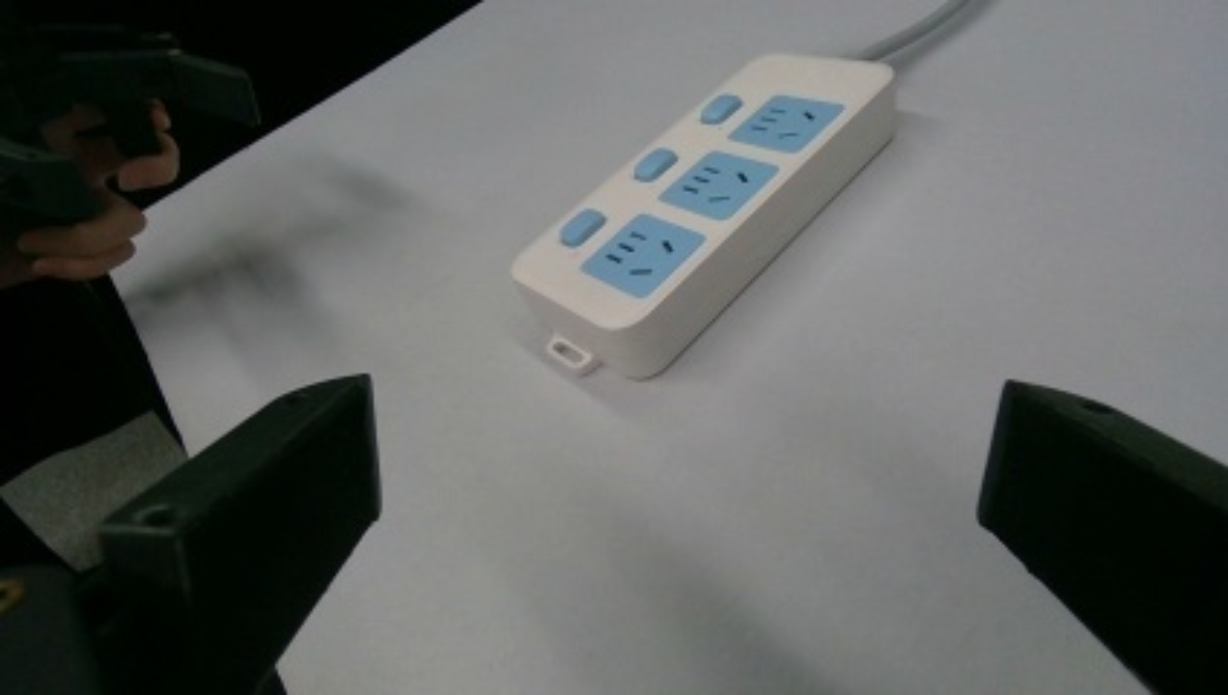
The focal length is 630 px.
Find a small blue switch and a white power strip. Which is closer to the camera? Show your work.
Small blue switch: at (586, 224), depth ≈ 24.0 cm
White power strip: at (629, 276), depth ≈ 21.5 cm
Comparison: 21.5 < 24.0
Answer: white power strip
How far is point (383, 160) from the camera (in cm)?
41.6
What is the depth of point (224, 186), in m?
0.476
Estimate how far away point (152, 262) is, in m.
0.421
